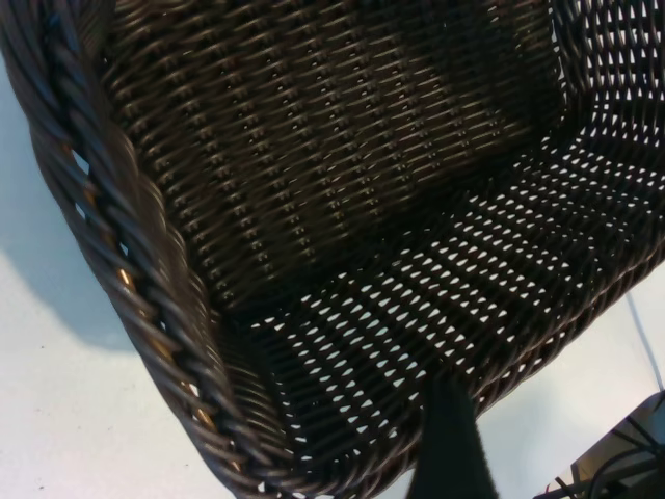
**Question:** camera to the basket at pixel <157, 313> distance pls
Tell me briefly.
**Answer:** Somewhere near 5.7 inches.

**Question:** How far apart, point to point, are the basket at pixel <157, 313> and the surface at <472, 236>? Tell me briefly.
**Answer:** Somewhere around 6.3 inches.

**Question:** How far away from the viewer does the surface at <550, 250> sit? Tell me briefly.
**Answer:** Approximately 9.3 inches.

